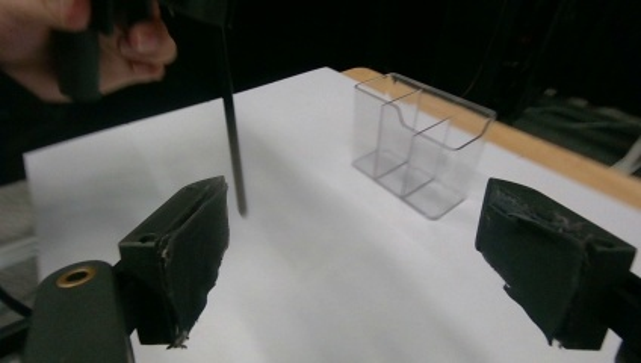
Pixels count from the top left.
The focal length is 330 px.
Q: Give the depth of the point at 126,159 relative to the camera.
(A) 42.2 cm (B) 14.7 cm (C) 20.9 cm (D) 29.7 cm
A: A
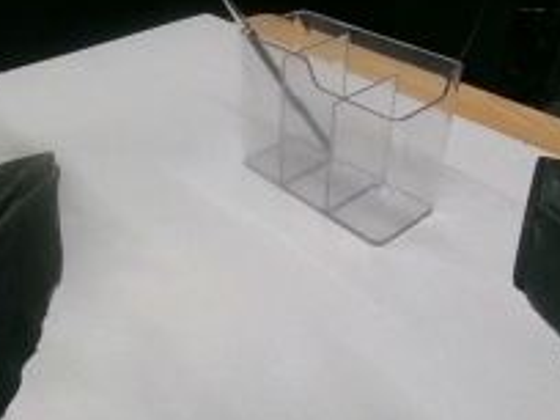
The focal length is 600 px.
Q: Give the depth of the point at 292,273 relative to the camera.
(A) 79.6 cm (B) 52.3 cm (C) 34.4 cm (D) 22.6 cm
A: C
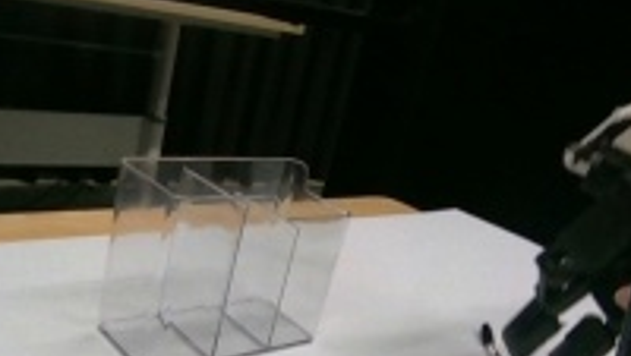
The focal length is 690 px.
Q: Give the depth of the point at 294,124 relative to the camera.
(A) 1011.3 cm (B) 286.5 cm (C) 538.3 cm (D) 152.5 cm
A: B
